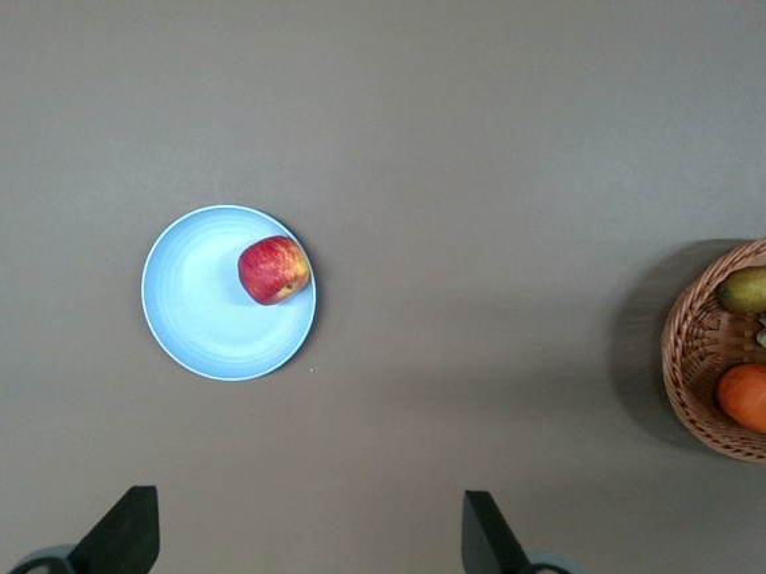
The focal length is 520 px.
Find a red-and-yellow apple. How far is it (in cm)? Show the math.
Pixel: (275, 271)
Endpoints: (244, 288), (301, 251)
Span in the image = sqrt((301 - 244)^2 + (288 - 251)^2) = 68 px
Actual span ≈ 7.1 cm
Depth = focal length * actual span / span in the image = 520 * 7.1 / 68 = 54.3 cm
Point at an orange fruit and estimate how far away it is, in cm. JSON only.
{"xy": [742, 394], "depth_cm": 52.7}
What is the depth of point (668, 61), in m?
0.547
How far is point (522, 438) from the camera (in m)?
0.618
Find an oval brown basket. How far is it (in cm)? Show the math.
Pixel: (680, 361)
Endpoints: (712, 263), (712, 449)
Span in the image = 449 - 263 = 186 px
Actual span ≈ 20.2 cm
Depth = focal length * actual span / span in the image = 520 * 20.2 / 186 = 56.5 cm
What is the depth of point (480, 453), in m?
0.623
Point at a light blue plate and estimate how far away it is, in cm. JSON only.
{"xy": [200, 300], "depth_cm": 60.0}
